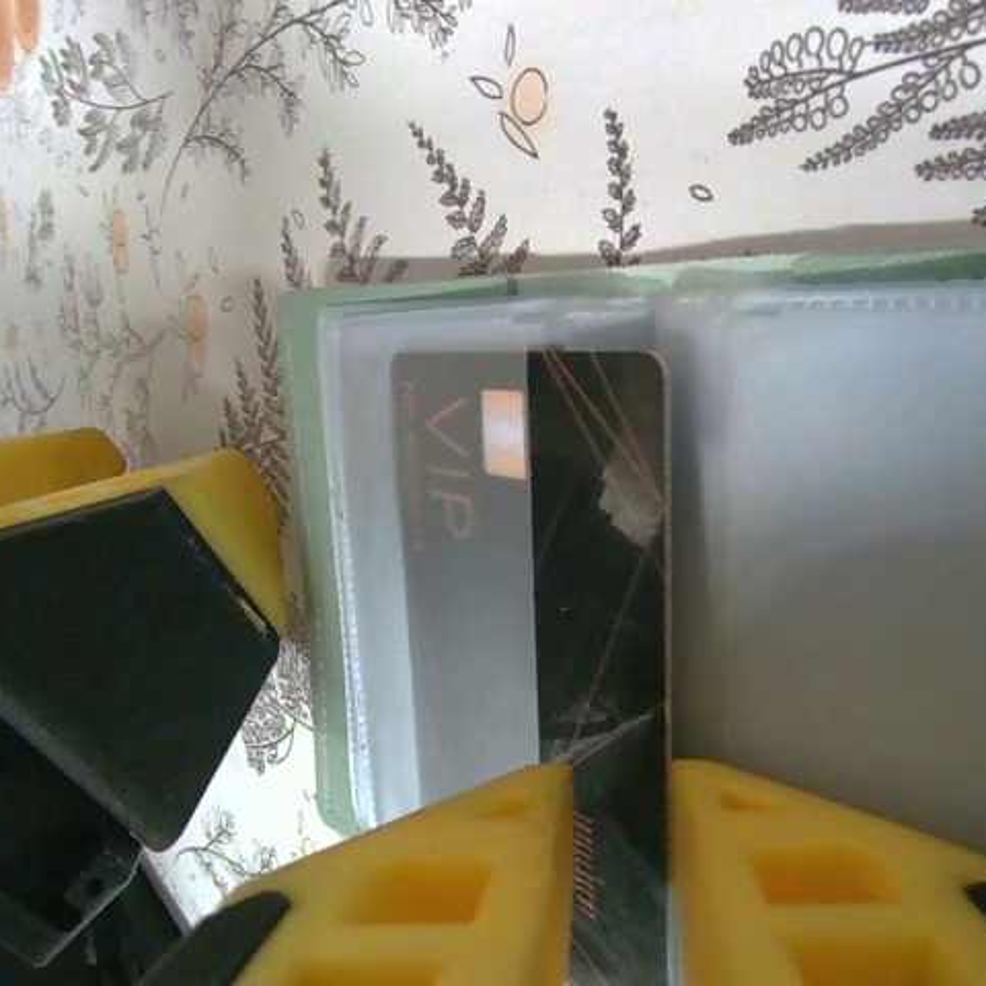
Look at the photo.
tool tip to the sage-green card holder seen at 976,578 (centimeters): 4.7
